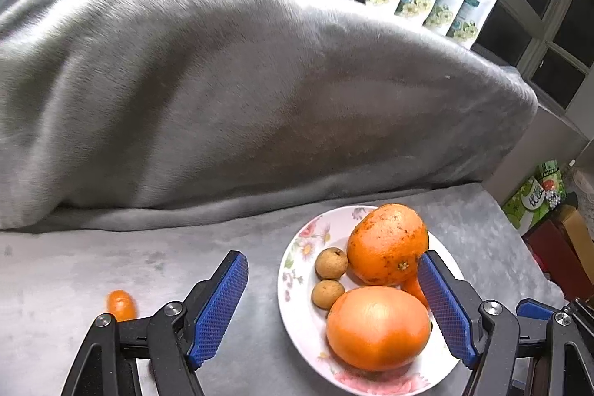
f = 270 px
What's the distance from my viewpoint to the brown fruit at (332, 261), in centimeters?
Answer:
About 20.1 cm.
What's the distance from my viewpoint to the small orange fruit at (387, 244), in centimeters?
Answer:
About 19.2 cm.
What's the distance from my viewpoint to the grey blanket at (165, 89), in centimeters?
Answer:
About 13.9 cm.
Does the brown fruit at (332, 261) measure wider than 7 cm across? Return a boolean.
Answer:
False
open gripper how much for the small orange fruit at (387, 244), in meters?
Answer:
About 0.068 m.
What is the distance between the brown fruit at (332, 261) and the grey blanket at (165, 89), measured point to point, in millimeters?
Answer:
About 173 mm.
